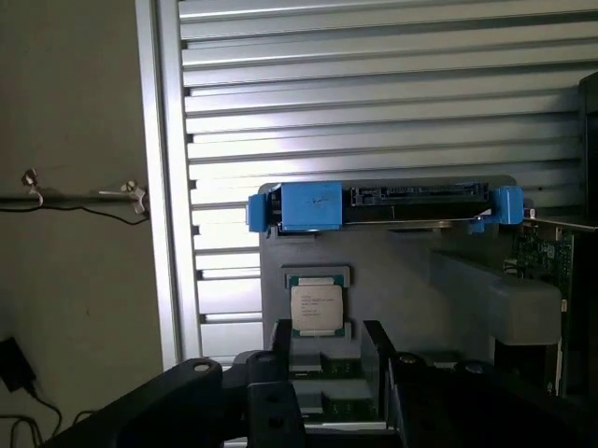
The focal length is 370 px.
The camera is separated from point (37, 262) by 117.9 cm.
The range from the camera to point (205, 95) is 31.8 cm.
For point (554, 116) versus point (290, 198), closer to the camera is point (290, 198).
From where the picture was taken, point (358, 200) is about 16.2 cm away.
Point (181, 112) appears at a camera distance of 31.7 cm.
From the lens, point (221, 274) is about 32.6 cm away.
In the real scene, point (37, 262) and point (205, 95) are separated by 117.3 cm, point to point.
